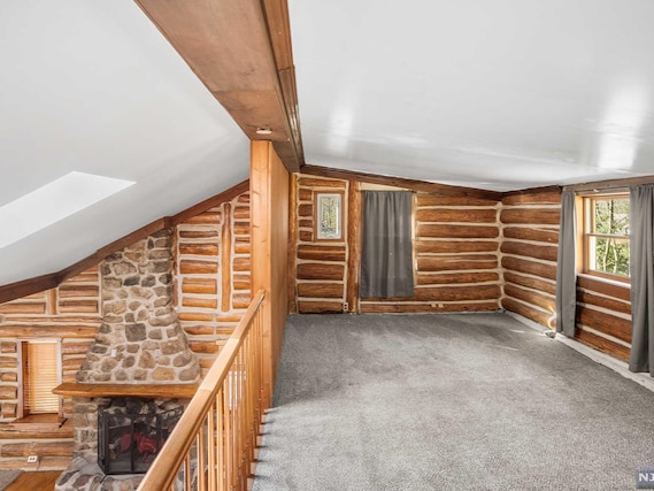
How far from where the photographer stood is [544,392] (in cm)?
385

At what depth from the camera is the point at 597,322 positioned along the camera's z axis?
195 inches

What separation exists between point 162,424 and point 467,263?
18.0ft

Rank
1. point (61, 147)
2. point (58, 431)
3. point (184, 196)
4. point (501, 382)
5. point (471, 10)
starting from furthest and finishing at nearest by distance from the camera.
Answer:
point (58, 431), point (184, 196), point (501, 382), point (61, 147), point (471, 10)

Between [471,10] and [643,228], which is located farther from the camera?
[643,228]

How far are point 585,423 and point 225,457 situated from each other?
278cm

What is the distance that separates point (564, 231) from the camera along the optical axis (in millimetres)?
5334

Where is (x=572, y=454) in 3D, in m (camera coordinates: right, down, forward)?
(1.63, 1.39, 2.88)

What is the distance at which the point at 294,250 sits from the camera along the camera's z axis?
6.99 m

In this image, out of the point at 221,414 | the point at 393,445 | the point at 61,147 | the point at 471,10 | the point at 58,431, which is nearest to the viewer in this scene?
the point at 471,10

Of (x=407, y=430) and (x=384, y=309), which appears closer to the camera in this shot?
(x=407, y=430)

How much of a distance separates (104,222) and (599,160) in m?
4.98

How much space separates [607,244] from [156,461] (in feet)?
17.8

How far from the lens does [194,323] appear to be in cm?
715

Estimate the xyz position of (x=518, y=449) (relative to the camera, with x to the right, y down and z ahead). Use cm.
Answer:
(130, 138, 294)

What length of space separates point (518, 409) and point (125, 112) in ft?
11.7

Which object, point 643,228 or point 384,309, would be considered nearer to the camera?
point 643,228

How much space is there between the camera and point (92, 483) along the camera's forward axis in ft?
20.5

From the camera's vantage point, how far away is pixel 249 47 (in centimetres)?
166

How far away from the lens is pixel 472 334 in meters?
5.75

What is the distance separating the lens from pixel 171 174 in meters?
4.10

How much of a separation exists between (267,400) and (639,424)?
2882 millimetres

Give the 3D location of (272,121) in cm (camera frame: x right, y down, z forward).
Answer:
(-37, -84, 291)
